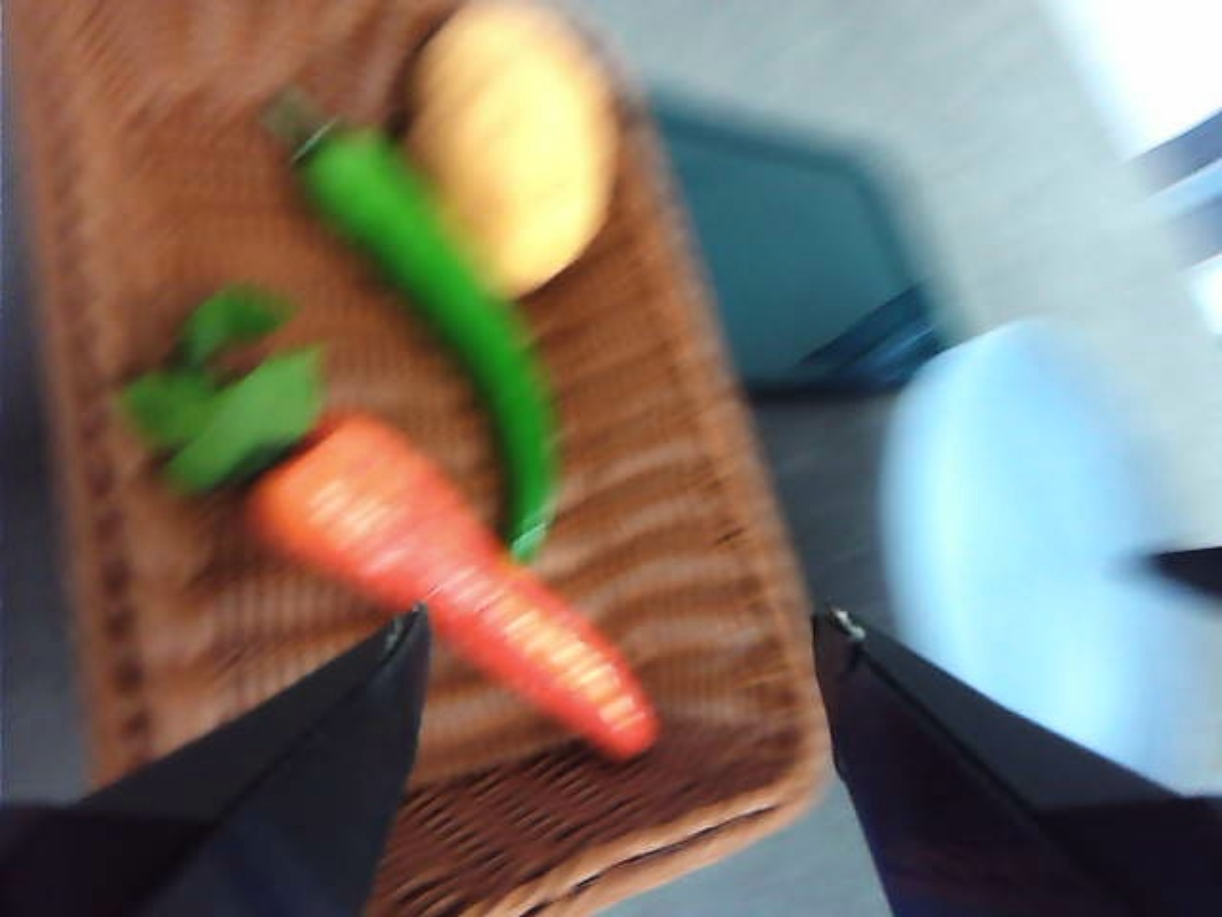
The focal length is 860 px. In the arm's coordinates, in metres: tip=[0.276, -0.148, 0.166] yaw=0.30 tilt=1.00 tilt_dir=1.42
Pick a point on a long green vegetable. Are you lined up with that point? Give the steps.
Long green vegetable: pixel (449, 308)
Where the gripper would land if lowered vertically: (336, 766)
Gap right in the image ≈ 0.005 m
Gap up in the image ≈ 0.137 m
Image right, in the arm's axes = (cos(yaw), sin(yaw)) = (cos(0.30), sin(0.30)) = (0.955, 0.296)
Image up, in the arm's axes = (-sin(yaw), cos(yaw)) = (-0.296, 0.955)
Move = gap right × image right + gap up × image up = 0.005 × (0.955, 0.296) + 0.137 × (-0.296, 0.955) = (-0.036, 0.132) m
Target = tip + move = (0.276, -0.148) + (-0.036, 0.132) = (0.240, -0.016) m
Distance to move = √((-0.036)² + 0.132²) = 0.137 m
Lined up (within 0.02 m)? 0.137 ≥ 0.02, so no
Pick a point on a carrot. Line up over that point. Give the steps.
Carrot: pixel (449, 583)
Where the gripper would land if lowered vertically: (336, 766)
Gap right in the image ≈ 0.017 m
Gap up in the image ≈ 0.049 m
Image right, in the arm's axes = (cos(yaw), sin(yaw)) = (cos(0.30), sin(0.30)) = (0.955, 0.296)
Image up, in the arm's axes = (-sin(yaw), cos(yaw)) = (-0.296, 0.955)
Move = gap right × image right + gap up × image up = 0.017 × (0.955, 0.296) + 0.049 × (-0.296, 0.955) = (0.002, 0.052) m
Target = tip + move = (0.276, -0.148) + (0.002, 0.052) = (0.278, -0.096) m
Distance to move = √(0.002² + 0.052²) = 0.052 m
Already lined up (within 0.02 m)? 0.052 ≥ 0.02, so no
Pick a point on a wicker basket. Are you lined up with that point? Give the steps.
Wicker basket: pixel (688, 575)
Where the gripper would land if lowered vertically: (336, 766)
Gap right in the image ≈ 0.102 m
Gap up in the image ≈ 0.068 m
Image right, in the arm's axes = (cos(yaw), sin(yaw)) = (cos(0.30), sin(0.30)) = (0.955, 0.296)
Image up, in the arm's axes = (-sin(yaw), cos(yaw)) = (-0.296, 0.955)
Move = gap right × image right + gap up × image up = 0.102 × (0.955, 0.296) + 0.068 × (-0.296, 0.955) = (0.077, 0.095) m
Target = tip + move = (0.276, -0.148) + (0.077, 0.095) = (0.353, -0.053) m
Distance to move = √(0.077² + 0.095²) = 0.122 m
Lined up (within 0.02 m)? 0.122 ≥ 0.02, so no
